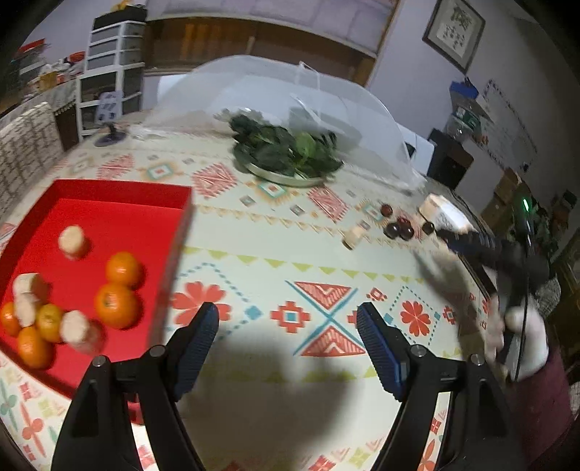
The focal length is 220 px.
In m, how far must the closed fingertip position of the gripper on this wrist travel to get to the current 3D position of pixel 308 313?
0.083

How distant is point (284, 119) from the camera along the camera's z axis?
0.496m

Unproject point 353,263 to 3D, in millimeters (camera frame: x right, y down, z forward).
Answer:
(81, 22, 270)

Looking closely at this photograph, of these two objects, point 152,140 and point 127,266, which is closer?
point 127,266

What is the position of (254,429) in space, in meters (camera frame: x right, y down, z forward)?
(-0.025, 0.134, 0.121)

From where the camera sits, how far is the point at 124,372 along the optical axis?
0.187 ft

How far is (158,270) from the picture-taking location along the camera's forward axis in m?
0.185

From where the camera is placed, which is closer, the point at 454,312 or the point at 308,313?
the point at 308,313

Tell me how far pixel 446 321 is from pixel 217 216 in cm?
34.1

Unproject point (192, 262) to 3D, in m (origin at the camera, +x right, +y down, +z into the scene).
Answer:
(-0.095, 0.017, 0.207)

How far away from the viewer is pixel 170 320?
6.33 inches

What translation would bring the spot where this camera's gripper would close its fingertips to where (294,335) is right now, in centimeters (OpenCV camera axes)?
(0.6, 4.4, 5.6)

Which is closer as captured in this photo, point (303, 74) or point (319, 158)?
point (319, 158)

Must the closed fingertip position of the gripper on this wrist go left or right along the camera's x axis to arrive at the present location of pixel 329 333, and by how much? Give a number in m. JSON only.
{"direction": "right", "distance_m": 0.039}

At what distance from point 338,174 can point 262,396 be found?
1.387 feet

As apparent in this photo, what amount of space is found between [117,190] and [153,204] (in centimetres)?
5.4

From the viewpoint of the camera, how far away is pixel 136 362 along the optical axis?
6.4cm

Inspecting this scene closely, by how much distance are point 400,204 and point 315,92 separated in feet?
1.108

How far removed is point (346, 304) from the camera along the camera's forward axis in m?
0.224

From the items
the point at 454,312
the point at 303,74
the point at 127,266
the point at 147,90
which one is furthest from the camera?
the point at 147,90

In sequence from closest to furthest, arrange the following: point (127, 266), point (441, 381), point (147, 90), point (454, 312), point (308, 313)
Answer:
point (441, 381), point (127, 266), point (308, 313), point (454, 312), point (147, 90)

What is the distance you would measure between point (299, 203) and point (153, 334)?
259 millimetres

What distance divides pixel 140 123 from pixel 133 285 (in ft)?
1.596

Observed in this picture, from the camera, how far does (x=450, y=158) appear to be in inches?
47.35

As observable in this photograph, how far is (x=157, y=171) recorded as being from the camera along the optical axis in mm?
292

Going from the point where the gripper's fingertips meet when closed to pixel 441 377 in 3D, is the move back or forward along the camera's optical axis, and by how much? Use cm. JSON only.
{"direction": "back", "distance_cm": 7.4}

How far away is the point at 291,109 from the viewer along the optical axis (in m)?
0.481
